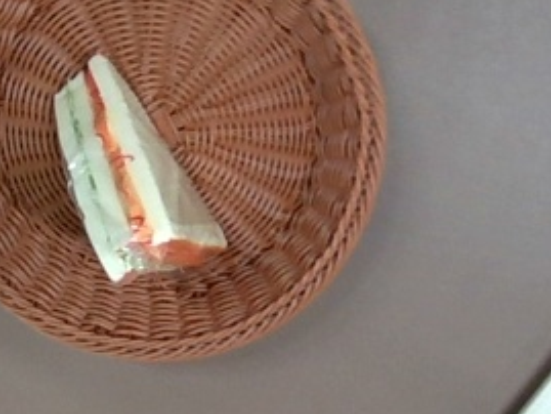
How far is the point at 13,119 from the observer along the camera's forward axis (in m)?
0.527

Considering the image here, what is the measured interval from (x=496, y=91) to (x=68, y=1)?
290mm

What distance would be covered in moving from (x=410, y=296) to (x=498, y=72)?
0.167m

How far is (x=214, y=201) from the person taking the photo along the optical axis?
1.774ft

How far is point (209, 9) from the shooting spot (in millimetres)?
514

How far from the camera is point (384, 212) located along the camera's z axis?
1.855 feet

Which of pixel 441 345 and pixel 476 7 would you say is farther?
pixel 441 345

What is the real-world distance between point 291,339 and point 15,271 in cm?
20.4

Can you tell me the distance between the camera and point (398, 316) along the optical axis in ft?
1.913

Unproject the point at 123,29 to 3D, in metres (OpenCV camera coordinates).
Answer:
(-0.099, -0.114, 0.513)

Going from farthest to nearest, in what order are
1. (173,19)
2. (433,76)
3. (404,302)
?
1. (404,302)
2. (433,76)
3. (173,19)

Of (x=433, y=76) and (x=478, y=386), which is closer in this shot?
(x=433, y=76)

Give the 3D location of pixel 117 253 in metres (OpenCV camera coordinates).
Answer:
(-0.088, 0.026, 0.438)

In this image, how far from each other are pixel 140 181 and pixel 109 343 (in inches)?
5.20

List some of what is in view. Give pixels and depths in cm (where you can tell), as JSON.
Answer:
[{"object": "triangular pale-bread sandwich", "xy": [128, 171], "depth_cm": 45.4}, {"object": "round reddish-brown woven wicker basket", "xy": [152, 121]}]

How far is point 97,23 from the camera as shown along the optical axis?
0.514m

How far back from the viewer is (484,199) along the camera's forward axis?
1.855ft

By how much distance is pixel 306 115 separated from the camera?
53.5 centimetres
